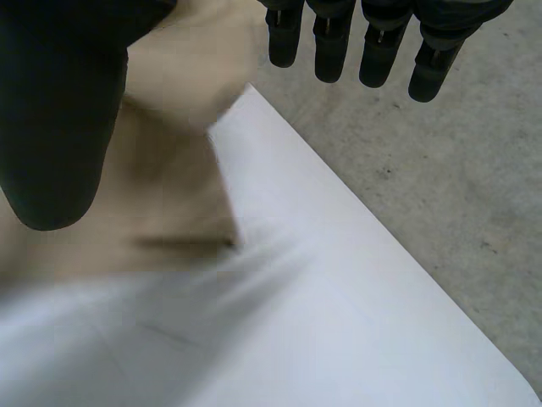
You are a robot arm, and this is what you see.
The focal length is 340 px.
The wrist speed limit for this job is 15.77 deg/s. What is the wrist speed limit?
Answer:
The wrist speed limit is 15.77 deg/s.
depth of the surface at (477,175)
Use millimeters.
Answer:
The camera is separated from the surface at (477,175) by 546 mm.
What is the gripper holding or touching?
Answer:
Can't tell; no clear grip visible
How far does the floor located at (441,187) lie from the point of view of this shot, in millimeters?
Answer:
The distance from the camera to the floor located at (441,187) is 577 mm.
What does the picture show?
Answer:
Black robotic fingers hang over a white surface with a blurry tan object on it, with a speckled grey floor beyond.
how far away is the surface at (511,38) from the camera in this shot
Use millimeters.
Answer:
By my estimate, the surface at (511,38) is 495 mm from the camera.
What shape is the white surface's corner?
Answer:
Pointed, with a straight edge
